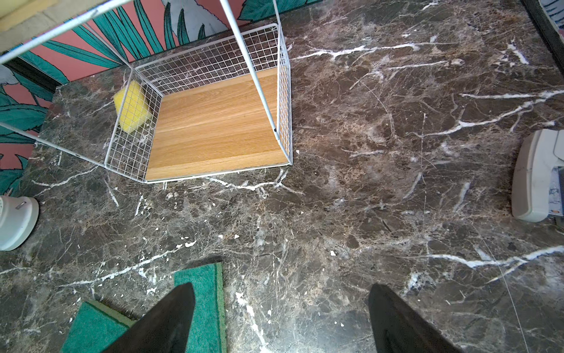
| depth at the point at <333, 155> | 31.8 centimeters |
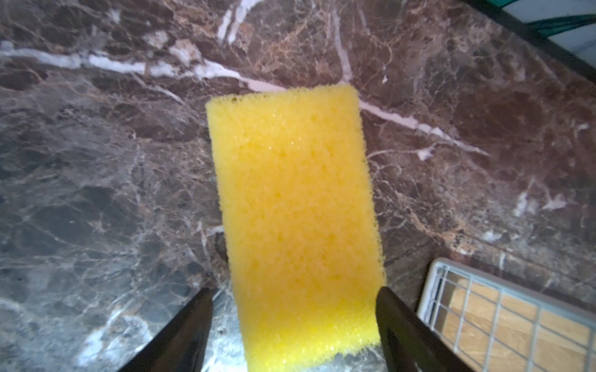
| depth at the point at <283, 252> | 9.0 centimeters |
